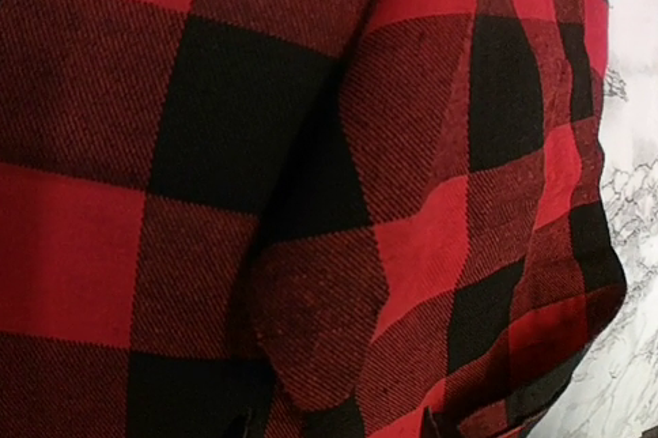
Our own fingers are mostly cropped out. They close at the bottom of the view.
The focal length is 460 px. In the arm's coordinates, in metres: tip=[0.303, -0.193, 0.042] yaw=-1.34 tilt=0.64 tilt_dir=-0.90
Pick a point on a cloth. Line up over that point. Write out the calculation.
Cloth: at (200, 195)
Where the gripper would land: (289, 386)
Error right in the image ≈ -0.019 m
Error up in the image ≈ 0.054 m
Image right, in the arm's axes = (cos(yaw), sin(yaw)) = (cos(-1.34), sin(-1.34)) = (0.229, -0.973)
Image up, in the arm's axes = (-sin(yaw), cos(yaw)) = (0.973, 0.229)
Move = error right × image right + error up × image up = -0.019 × (0.229, -0.973) + 0.054 × (0.973, 0.229) = (0.048, 0.031) m
New position = tip + move = (0.303, -0.193) + (0.048, 0.031) = (0.351, -0.162) m
Length of the move = √(0.048² + 0.031²) = 0.057 m
Lined up already (within 0.02 m)? 0.057 ≥ 0.02, so no
